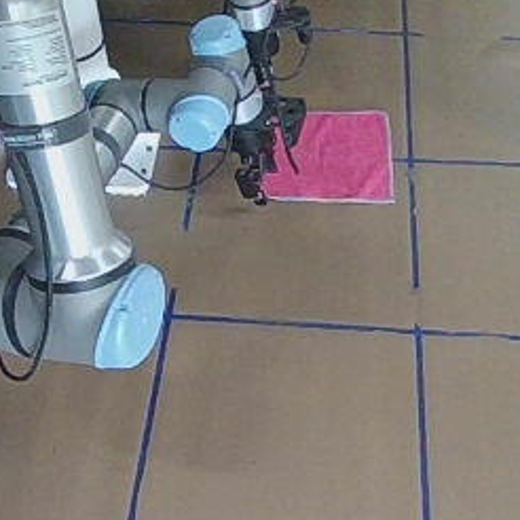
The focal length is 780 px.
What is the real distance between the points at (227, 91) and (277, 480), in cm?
55.1
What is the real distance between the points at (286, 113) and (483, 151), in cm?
46.0
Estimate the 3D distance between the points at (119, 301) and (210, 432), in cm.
37.3
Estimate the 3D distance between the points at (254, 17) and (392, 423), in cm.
76.0
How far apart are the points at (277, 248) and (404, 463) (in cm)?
44.8
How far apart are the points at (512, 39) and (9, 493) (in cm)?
138.4
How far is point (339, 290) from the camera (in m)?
1.28
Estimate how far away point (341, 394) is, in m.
1.17
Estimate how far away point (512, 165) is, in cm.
145.6
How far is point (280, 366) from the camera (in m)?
1.20
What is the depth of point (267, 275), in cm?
129.9
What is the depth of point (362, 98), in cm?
156.5
